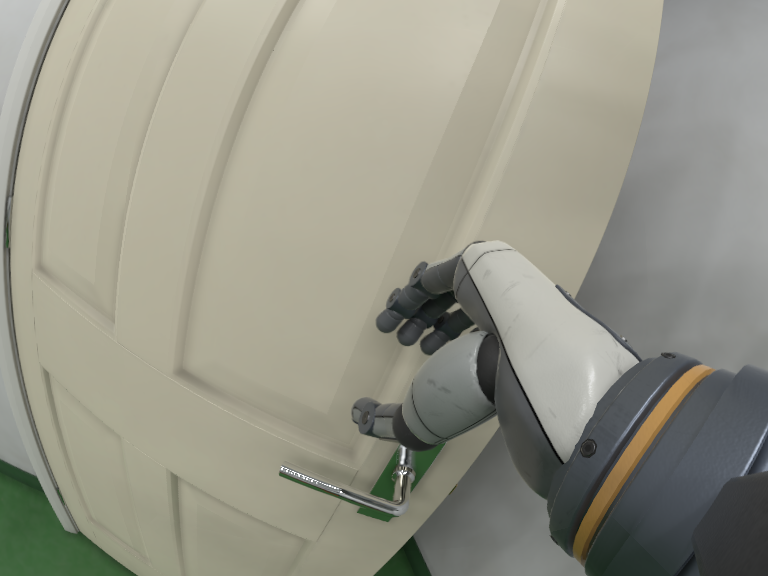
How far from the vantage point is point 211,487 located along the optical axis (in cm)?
36.0

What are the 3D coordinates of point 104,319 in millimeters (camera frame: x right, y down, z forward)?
(-358, 40, 324)

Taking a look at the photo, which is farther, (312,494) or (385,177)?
(312,494)

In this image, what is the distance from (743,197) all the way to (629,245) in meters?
0.350

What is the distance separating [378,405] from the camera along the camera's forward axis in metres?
0.153

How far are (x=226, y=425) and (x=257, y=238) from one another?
214 millimetres

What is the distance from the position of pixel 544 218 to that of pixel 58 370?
2.306ft

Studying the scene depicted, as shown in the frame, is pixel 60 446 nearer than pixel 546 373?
No

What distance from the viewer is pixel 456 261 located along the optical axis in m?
0.147

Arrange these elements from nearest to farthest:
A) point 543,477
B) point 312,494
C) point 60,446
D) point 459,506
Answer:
point 543,477 → point 312,494 → point 60,446 → point 459,506

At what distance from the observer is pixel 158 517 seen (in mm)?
414

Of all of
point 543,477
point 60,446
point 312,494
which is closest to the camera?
point 543,477

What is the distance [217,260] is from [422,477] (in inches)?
11.73

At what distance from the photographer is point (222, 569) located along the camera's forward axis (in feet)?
1.450

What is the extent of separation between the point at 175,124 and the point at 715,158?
1.052 meters

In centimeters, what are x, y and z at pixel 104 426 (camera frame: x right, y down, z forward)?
(-45.7, 22.7, 38.1)

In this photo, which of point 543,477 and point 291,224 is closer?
point 543,477

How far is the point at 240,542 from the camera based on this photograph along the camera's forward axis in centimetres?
39.8

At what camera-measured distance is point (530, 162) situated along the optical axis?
235 mm

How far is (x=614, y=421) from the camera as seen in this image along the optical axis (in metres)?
0.052

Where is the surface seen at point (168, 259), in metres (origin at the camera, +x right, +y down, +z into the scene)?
(-0.213, -0.028, 0.284)

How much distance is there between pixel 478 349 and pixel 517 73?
25.3cm

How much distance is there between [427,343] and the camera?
210 mm
